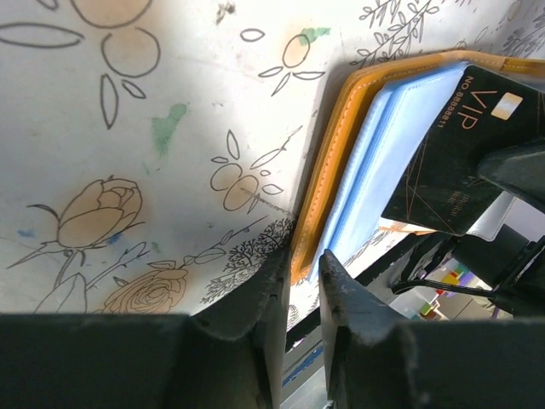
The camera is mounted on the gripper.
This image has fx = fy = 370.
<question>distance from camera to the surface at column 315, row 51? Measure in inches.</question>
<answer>The surface at column 315, row 51 sits about 3.6 in away.</answer>
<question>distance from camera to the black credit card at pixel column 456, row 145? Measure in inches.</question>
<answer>The black credit card at pixel column 456, row 145 sits about 6.5 in away.</answer>
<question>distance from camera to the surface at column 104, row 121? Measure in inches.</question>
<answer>The surface at column 104, row 121 sits about 2.7 in away.</answer>
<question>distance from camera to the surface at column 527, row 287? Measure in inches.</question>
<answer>The surface at column 527, row 287 sits about 12.3 in away.</answer>
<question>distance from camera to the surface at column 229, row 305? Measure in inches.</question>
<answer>The surface at column 229, row 305 sits about 3.4 in away.</answer>
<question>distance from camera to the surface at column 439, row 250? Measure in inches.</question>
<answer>The surface at column 439, row 250 sits about 15.0 in away.</answer>
